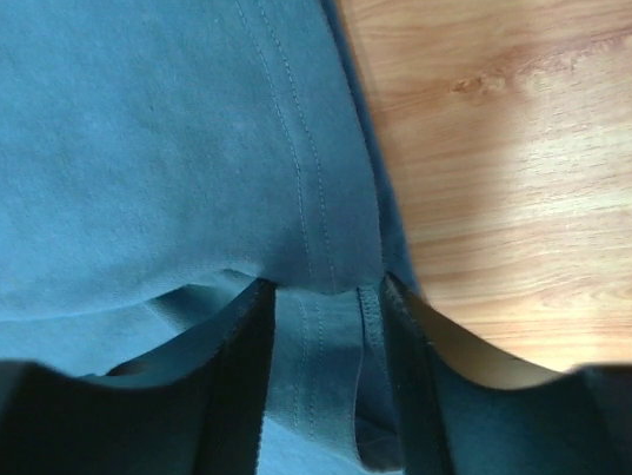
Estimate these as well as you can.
How far is the spot at 14,242 from where the picture was taken in metres? Tell me briefly.
0.169 m from the camera.
I need the actual distance from the spot at 91,73 to the spot at 14,242, not the on-screen one. (in metres) Tell me briefly.
Just about 0.074 m.
Camera distance of the spot at 605,252 in metres? Tell me briefly.
Estimated at 0.126 m.
depth from camera for the spot at 100,272
(in metres) Tell me briefly.
0.163 m or so.
Of the spot at 154,343 and the spot at 293,394, which lies nearer to the camera? Answer in a sentence.
That would be the spot at 293,394.
Along the viewing direction, how far away is the spot at 91,73 in metres? Tell me briefly.
0.136 m.
Judging from the image, how far is the spot at 605,252 from the spot at 100,272 in metres? Answer in a sentence.
They're about 0.162 m apart.
I need the actual distance from the spot at 154,343 to the spot at 384,61, not the on-screen one. (in metres) Answer in a sentence.
That's roughly 0.139 m.
